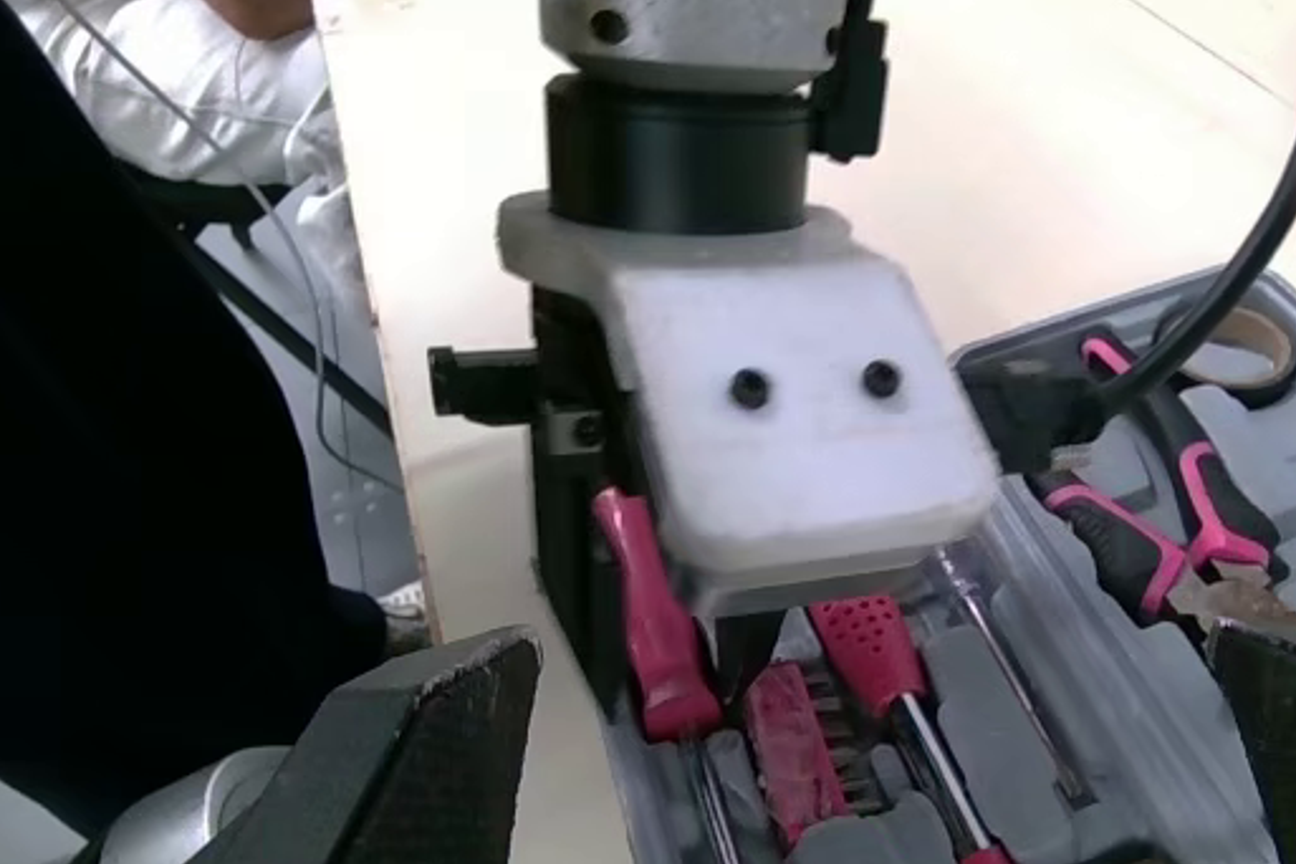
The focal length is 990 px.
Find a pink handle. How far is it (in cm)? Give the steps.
Location: (865, 632)
Opposite edges: (834, 666), (908, 635)
Apparent size = √((908 - 834)² + (666 - 635)²) = 80 px
True size ≈ 2.1 cm
Depth = focal length · true size / apparent size = 990 · 2.1 / 80 = 26.0 cm
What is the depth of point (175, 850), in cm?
32.6
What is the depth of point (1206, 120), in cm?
42.2
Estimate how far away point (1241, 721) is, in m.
0.096
